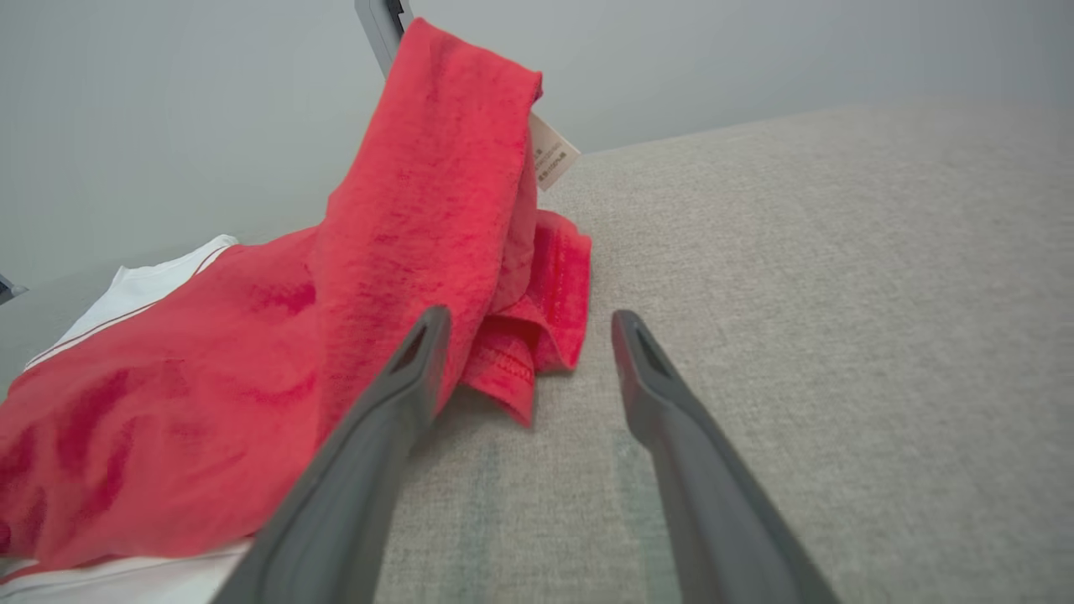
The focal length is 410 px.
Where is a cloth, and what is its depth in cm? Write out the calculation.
Location: (169, 422)
Opposite edges: (93, 561), (532, 166)
Size in the image = √((532 - 93)² + (561 - 166)²) = 591 px
Physical size ≈ 21.9 cm
Distance = focal length × physical size / size in the image = 410 × 21.9 / 591 = 15.2 cm
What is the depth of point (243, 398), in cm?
17.2
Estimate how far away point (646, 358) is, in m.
0.092
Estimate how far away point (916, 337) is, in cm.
14.0
